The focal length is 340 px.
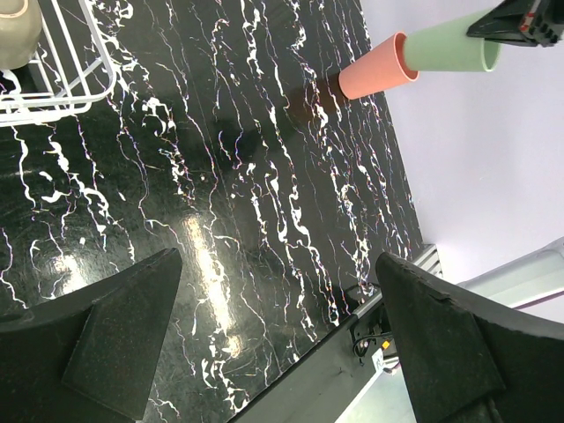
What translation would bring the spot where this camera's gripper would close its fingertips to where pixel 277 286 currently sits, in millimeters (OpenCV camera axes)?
(-7, 84, 342)

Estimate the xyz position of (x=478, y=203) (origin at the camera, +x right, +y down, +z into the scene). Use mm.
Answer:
(446, -27, 780)

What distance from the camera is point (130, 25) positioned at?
391 millimetres

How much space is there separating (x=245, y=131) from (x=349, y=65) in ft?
1.127

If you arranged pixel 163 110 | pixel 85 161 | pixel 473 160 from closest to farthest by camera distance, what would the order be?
pixel 85 161, pixel 163 110, pixel 473 160

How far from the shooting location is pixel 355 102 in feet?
2.298

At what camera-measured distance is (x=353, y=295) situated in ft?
2.018

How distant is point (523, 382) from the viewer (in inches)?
2.39

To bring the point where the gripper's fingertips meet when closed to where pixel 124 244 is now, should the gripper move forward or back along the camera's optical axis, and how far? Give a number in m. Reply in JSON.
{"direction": "forward", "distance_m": 0.207}

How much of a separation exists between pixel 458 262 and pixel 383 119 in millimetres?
401

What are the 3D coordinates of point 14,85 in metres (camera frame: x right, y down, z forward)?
(-0.243, -0.117, 0.307)

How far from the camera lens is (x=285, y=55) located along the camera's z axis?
0.569m

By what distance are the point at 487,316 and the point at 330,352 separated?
1.672ft

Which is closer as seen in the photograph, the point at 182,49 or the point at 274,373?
the point at 182,49

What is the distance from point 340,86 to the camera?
0.666 metres

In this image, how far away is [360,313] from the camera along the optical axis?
2.020 feet

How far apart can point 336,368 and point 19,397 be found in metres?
0.551

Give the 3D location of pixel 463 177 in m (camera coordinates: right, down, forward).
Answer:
(0.415, -0.086, 0.784)

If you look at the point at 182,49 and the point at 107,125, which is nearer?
the point at 107,125

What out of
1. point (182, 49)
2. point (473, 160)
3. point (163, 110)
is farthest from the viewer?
point (473, 160)

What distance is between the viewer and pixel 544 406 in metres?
0.059

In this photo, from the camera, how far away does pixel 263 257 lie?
18.97 inches

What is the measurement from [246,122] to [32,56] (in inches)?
10.14

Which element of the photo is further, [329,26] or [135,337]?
[329,26]

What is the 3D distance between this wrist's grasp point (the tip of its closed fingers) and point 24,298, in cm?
26.9

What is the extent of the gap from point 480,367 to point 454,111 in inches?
31.81

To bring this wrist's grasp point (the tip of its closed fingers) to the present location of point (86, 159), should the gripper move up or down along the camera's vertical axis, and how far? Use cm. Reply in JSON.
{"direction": "up", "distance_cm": 7.4}
